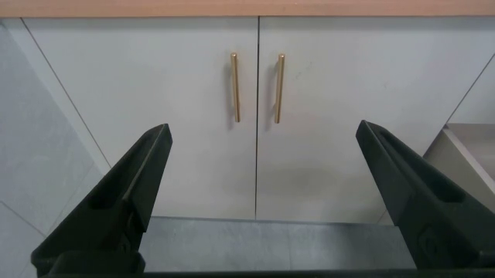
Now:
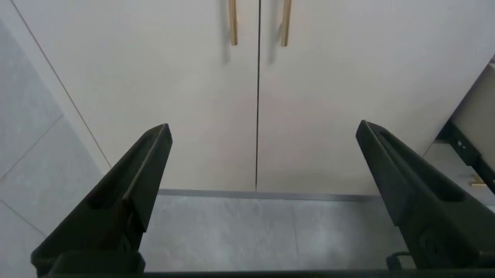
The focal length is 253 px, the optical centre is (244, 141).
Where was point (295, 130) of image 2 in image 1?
[288, 175]
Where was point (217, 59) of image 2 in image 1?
[224, 127]
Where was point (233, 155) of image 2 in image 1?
[236, 193]
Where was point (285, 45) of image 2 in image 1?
[277, 122]
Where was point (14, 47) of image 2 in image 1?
[61, 116]
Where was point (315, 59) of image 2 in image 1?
[304, 128]
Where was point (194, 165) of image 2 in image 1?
[202, 200]
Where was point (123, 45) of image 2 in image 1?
[148, 116]
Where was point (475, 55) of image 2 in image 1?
[433, 127]
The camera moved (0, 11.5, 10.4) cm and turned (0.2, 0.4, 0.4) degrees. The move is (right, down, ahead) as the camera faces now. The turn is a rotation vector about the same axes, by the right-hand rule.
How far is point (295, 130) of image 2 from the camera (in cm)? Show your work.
Same point in image 1: (288, 175)
Lens distortion: small
Corrected for the turn = (288, 175) rotated by (-0.2, -0.4, -0.4) degrees = (286, 176)
Disparity in y = 176 - 130 = 46 px
Pixels from centre = 176 - 141 = 35 px
Depth = (focal length · move down - pixels from centre · move ahead) / disparity = (253 · 11.5 - 35 · 10.4) / 46 = (2909.5 - 364) / 46 = 2545.5 / 46 = 55.3 cm
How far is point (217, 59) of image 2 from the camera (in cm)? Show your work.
Same point in image 1: (224, 127)
Lens distortion: small
Corrected for the turn = (224, 127) rotated by (-0.2, -0.4, -0.4) degrees = (222, 128)
Disparity in y = 128 - 59 = 69 px
Pixels from centre = 128 - 141 = -13 px
Depth = (focal length · move down - pixels from centre · move ahead) / disparity = (253 · 11.5 - (-13) · 10.4) / 69 = (2909.5 - (-135.2)) / 69 = 3044.7 / 69 = 44.1 cm
